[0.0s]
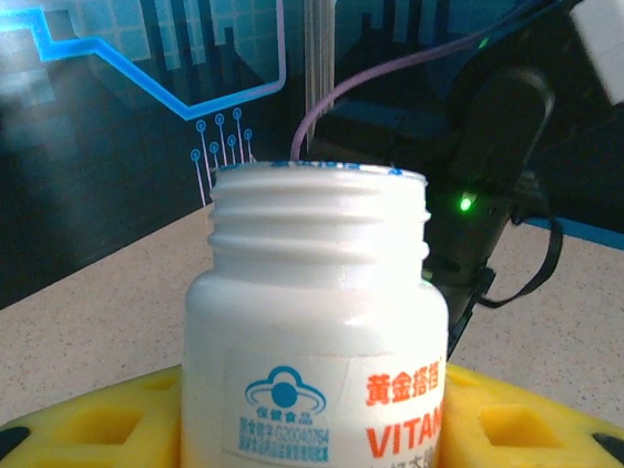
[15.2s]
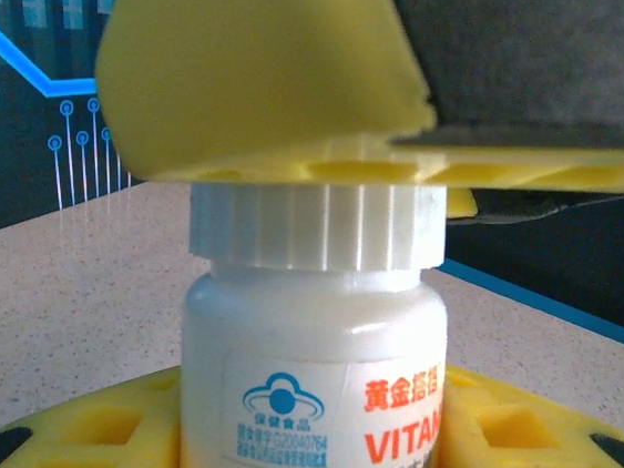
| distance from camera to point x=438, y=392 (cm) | 7 |
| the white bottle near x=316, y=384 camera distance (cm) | 5 |
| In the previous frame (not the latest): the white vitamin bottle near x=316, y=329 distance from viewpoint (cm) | 5 |
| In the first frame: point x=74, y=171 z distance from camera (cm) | 50 |
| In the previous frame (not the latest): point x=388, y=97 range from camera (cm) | 73 |
